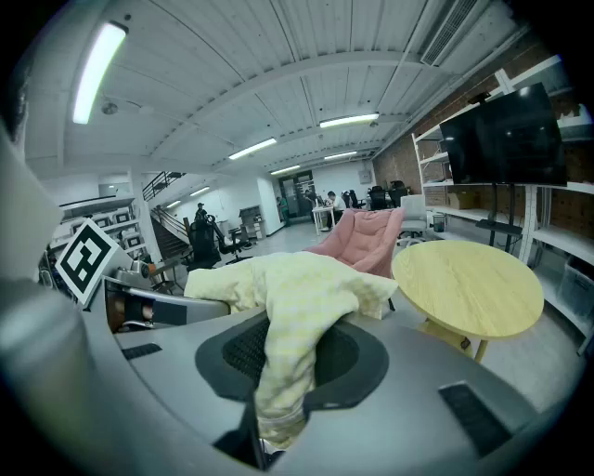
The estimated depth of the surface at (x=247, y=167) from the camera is 4.8 meters.
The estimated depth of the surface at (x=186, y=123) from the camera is 1.6 meters.
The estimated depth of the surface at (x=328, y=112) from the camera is 2.4 meters.
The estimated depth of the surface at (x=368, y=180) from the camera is 4.9 meters.
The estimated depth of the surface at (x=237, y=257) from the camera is 2.8 meters.
